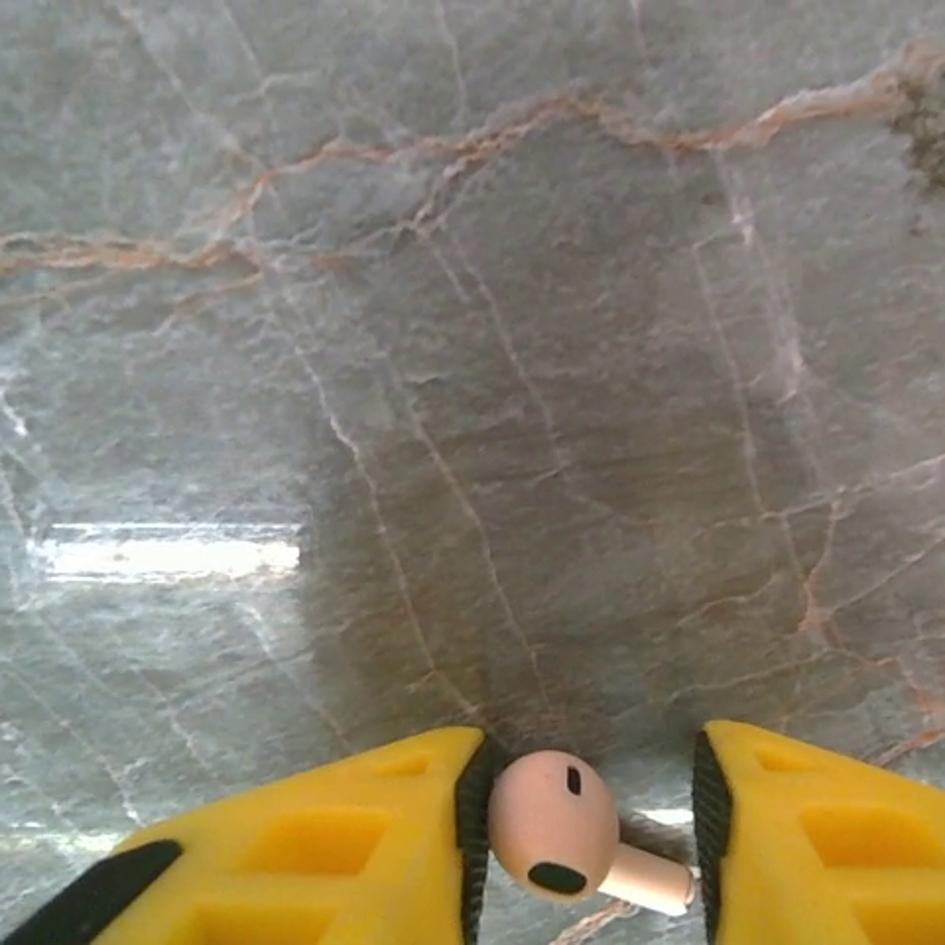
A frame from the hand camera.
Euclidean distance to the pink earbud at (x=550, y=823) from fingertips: 1.1 cm
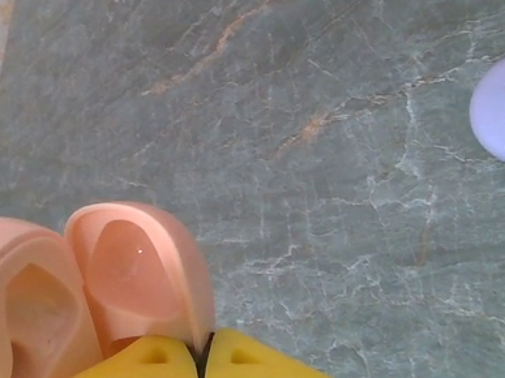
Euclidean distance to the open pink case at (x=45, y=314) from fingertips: 3.1 cm
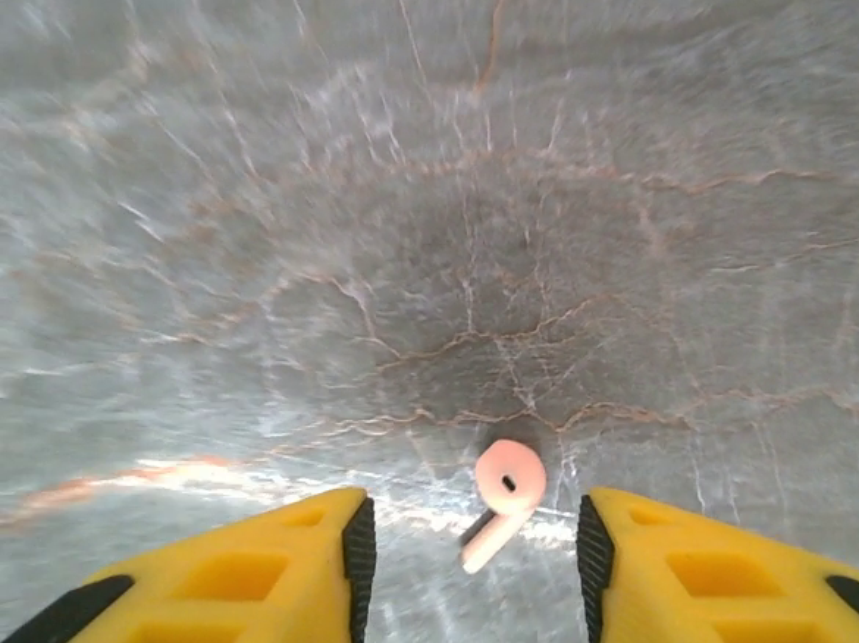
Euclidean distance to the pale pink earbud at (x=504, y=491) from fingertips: 3.5 cm
